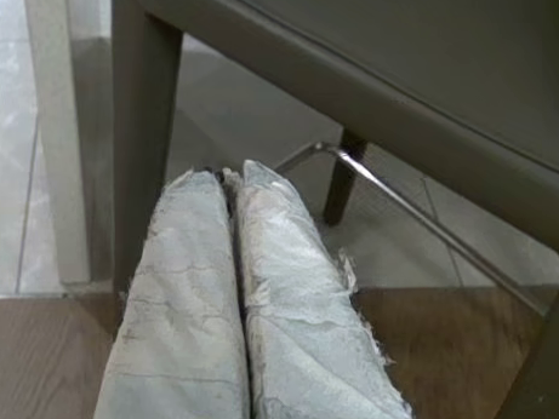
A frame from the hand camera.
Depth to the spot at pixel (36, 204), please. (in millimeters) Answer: 1116 mm
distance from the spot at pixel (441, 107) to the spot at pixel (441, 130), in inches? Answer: 0.5 in
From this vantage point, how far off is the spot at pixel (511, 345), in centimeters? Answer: 104.9 cm
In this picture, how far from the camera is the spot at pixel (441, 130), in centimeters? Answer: 44.7 cm
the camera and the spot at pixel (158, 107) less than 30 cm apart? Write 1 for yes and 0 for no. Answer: 0
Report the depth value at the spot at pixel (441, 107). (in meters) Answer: 0.446 m
